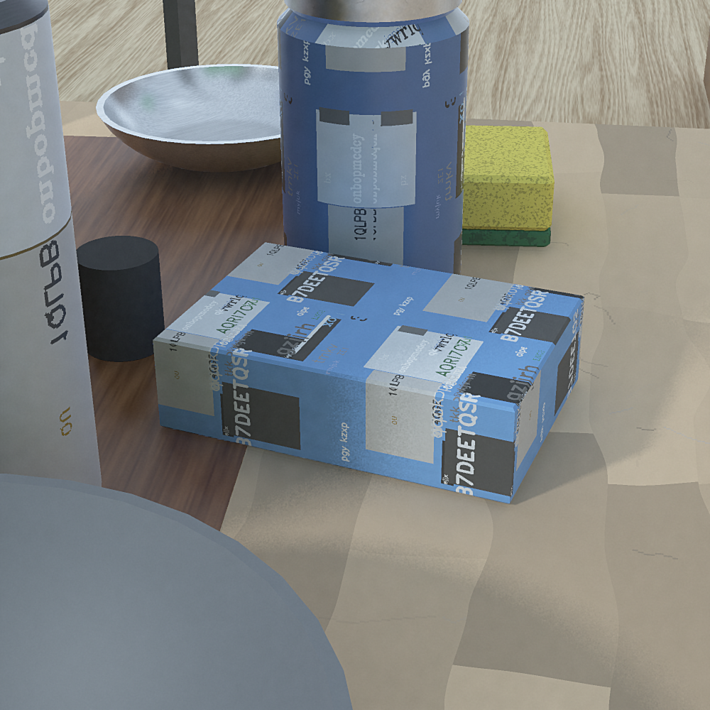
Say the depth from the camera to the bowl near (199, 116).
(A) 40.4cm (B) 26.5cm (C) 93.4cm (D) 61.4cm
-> (D) 61.4cm
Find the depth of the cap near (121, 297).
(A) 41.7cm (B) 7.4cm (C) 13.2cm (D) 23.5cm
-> (A) 41.7cm
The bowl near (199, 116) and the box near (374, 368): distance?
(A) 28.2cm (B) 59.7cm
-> (A) 28.2cm
